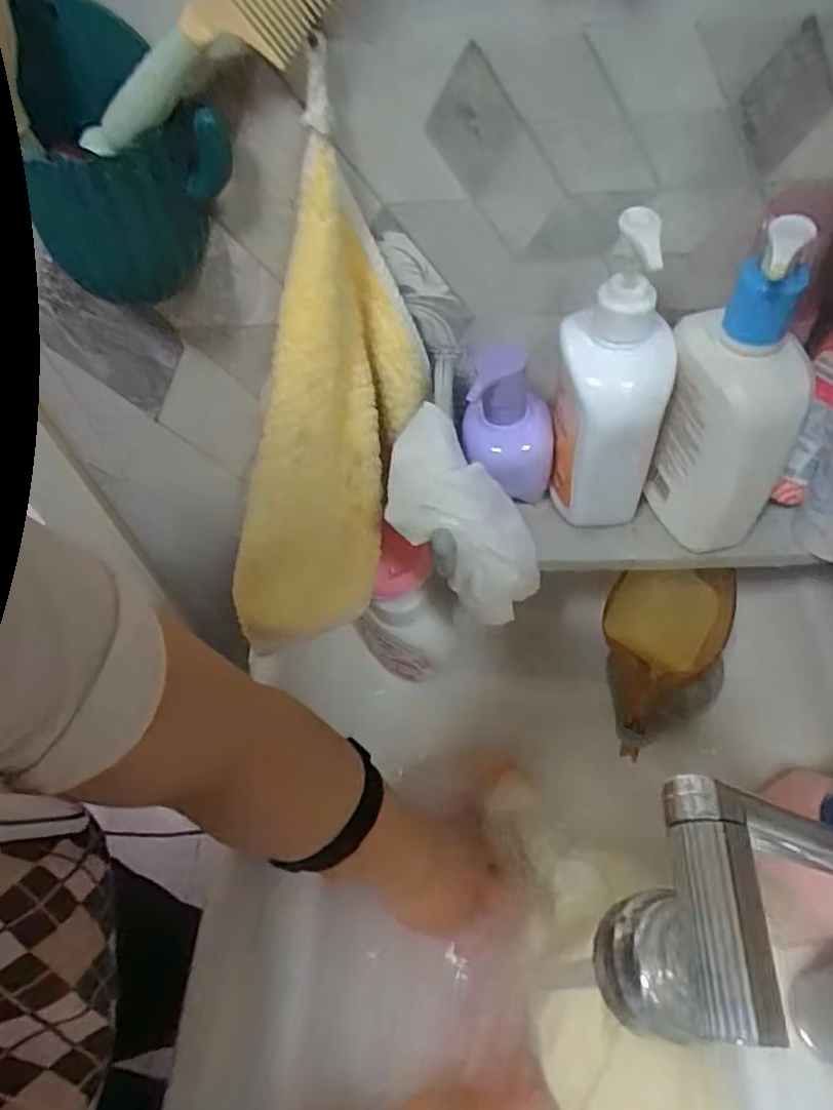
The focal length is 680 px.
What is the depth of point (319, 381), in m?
0.37
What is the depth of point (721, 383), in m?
0.33
